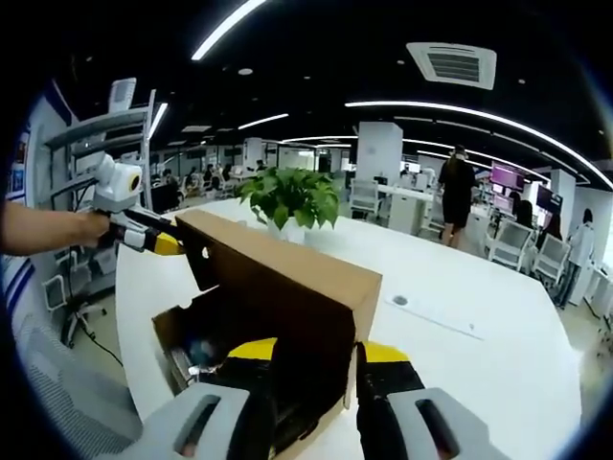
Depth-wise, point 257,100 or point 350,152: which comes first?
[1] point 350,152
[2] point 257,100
[2] point 257,100
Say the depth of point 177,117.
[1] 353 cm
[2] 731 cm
[1] 353 cm
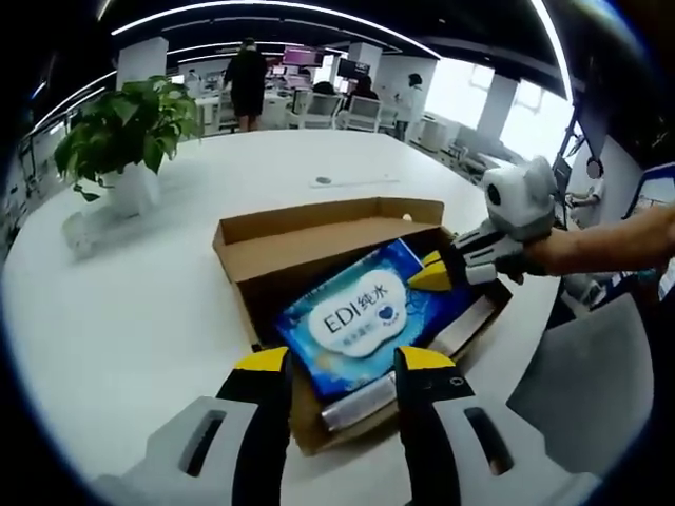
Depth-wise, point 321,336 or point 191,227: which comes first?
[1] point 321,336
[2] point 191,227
[1] point 321,336
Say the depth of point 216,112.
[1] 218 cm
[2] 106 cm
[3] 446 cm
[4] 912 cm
[1] 218 cm
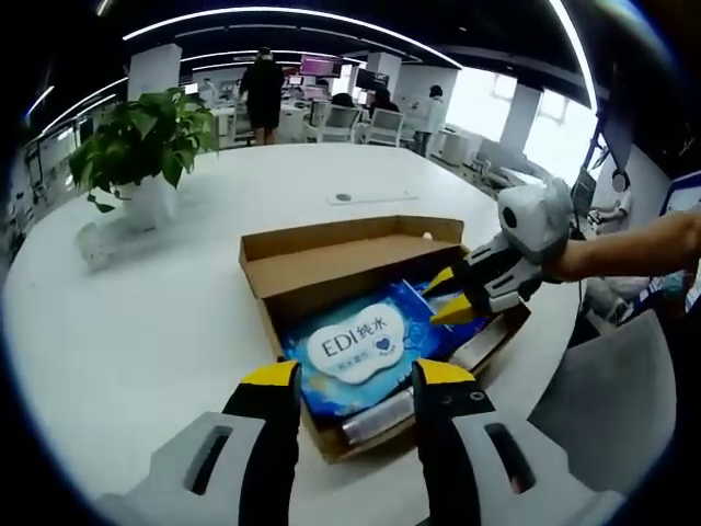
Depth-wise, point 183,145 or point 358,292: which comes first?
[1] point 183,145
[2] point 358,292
[2] point 358,292
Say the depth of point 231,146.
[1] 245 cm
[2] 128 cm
[1] 245 cm
